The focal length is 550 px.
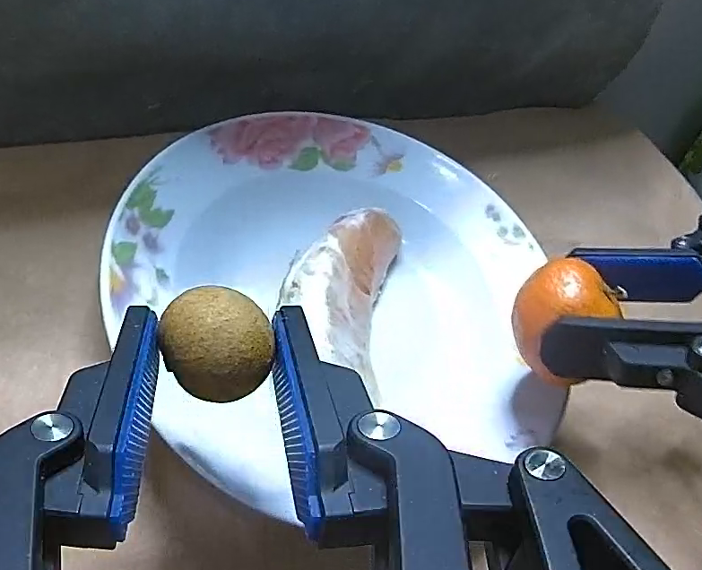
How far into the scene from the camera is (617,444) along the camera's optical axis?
22.5 cm

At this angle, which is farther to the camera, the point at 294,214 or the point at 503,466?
the point at 294,214

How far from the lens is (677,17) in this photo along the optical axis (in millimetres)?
409

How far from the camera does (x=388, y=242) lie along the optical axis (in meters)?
0.23

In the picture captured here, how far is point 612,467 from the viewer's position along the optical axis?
0.711 feet

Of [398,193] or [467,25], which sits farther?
[467,25]

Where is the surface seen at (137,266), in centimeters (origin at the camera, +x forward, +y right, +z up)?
(17.1, -7.0, 0.5)

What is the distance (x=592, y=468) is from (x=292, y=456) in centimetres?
17.5

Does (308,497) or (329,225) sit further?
(329,225)

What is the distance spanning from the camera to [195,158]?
20.7 cm

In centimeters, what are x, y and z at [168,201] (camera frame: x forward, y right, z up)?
(19.3, -6.7, 3.0)

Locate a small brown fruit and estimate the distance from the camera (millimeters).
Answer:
[215, 342], 107 millimeters

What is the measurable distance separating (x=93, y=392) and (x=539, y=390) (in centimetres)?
16.0

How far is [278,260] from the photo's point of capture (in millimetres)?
217

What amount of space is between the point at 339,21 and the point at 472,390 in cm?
17.7

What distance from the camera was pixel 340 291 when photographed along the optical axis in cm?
19.4

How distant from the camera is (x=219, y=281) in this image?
0.20 m
